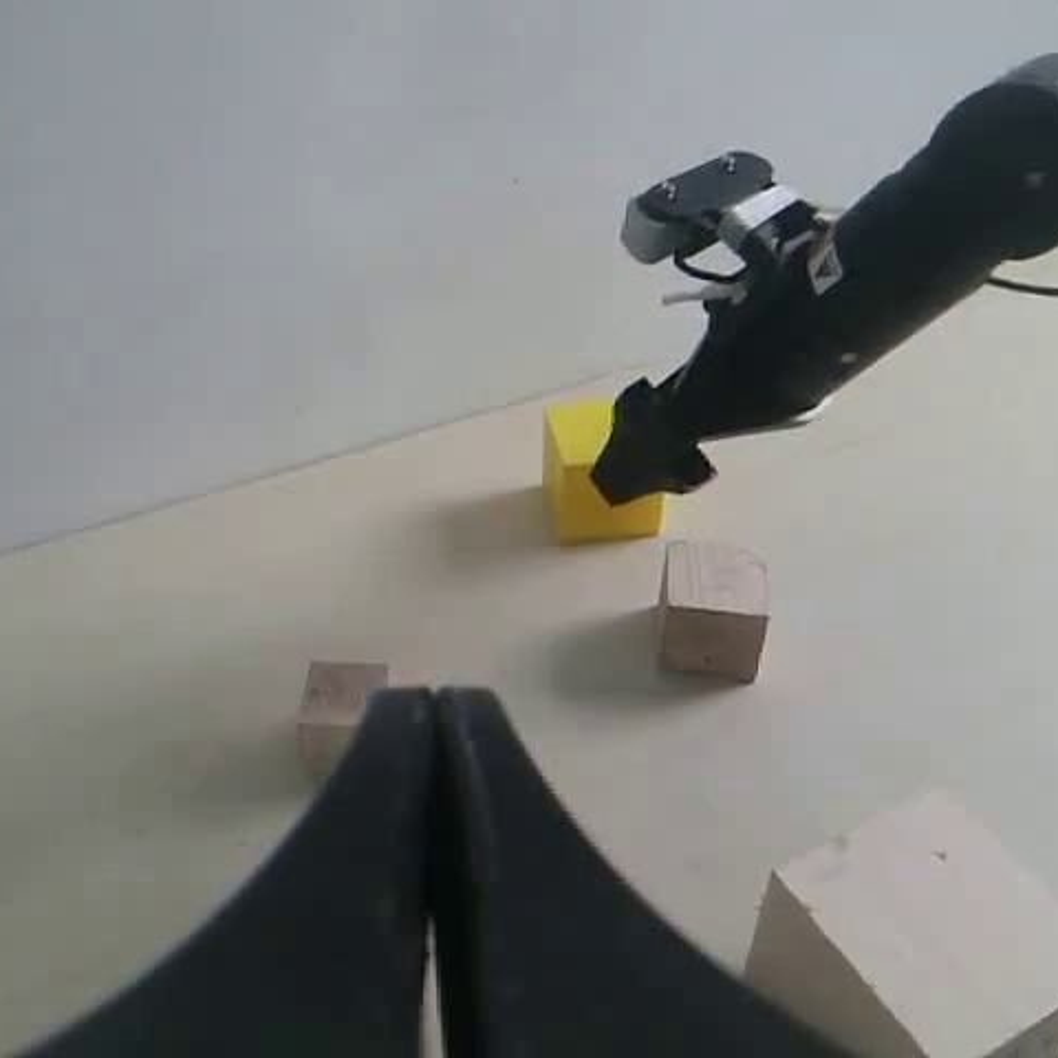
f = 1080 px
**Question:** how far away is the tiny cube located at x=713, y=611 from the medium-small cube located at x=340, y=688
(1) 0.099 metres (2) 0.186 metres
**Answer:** 2

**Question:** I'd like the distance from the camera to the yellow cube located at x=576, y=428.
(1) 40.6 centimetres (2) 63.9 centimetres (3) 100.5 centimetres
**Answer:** 2

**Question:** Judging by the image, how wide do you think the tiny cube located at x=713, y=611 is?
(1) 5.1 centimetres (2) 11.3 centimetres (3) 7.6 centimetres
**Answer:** 1

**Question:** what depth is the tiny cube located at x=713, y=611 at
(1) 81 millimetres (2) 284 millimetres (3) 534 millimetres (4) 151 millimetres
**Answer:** 3

